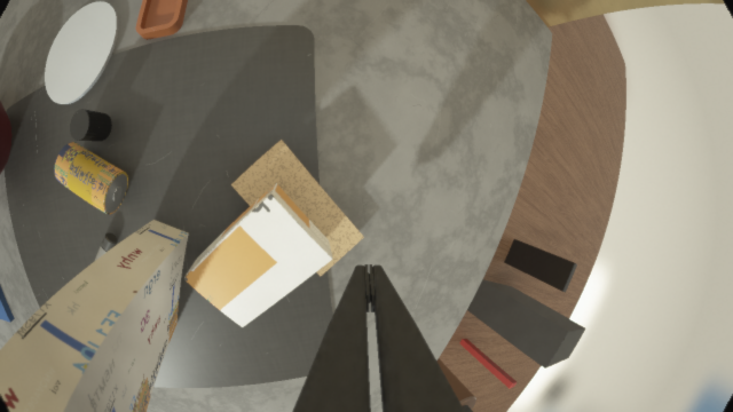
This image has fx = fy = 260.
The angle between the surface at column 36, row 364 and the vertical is 0 deg.
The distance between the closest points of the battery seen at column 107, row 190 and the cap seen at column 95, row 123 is 0.7 centimeters.
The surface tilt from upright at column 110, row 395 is 0 deg.
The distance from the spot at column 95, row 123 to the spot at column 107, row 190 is 5.0 centimeters.
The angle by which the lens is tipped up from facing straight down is 24 deg.
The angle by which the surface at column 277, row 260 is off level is 9 deg.
